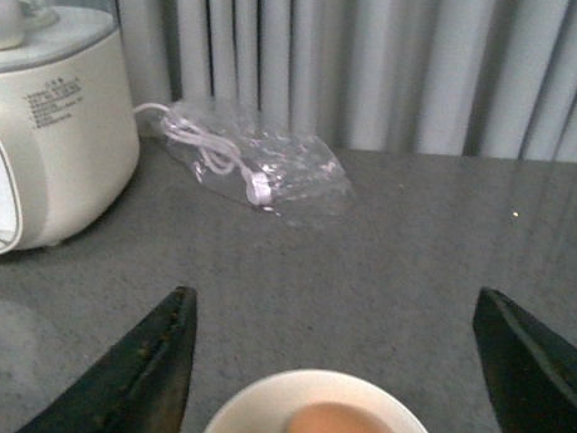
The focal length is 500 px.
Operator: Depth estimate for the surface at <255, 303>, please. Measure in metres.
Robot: 0.397 m
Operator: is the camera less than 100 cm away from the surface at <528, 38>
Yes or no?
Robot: yes
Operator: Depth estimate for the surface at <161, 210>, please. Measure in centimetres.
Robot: 50.3 cm
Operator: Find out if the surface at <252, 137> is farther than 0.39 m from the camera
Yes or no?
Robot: yes
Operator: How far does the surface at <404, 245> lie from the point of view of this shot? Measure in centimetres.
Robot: 46.8 cm
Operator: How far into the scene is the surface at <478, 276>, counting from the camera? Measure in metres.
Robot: 0.433 m
